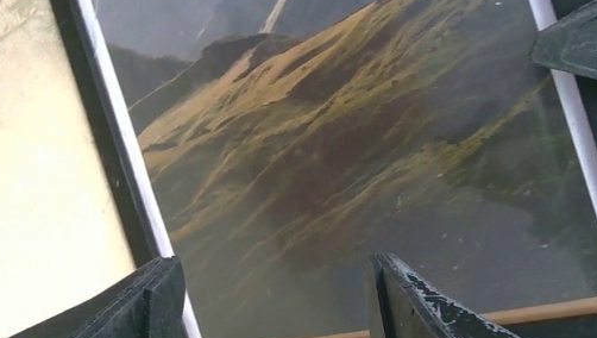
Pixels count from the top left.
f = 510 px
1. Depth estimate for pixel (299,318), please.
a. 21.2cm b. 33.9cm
b.
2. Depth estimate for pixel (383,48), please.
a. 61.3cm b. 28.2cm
b.
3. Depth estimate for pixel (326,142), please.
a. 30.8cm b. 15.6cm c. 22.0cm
a.
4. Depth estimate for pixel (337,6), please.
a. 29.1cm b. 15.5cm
a.
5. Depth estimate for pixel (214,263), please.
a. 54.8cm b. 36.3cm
b.
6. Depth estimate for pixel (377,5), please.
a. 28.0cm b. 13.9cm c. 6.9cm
a.
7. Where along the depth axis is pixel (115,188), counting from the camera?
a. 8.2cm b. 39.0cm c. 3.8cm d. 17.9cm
b.
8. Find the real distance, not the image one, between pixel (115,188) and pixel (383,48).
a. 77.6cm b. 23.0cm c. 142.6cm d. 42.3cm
b.
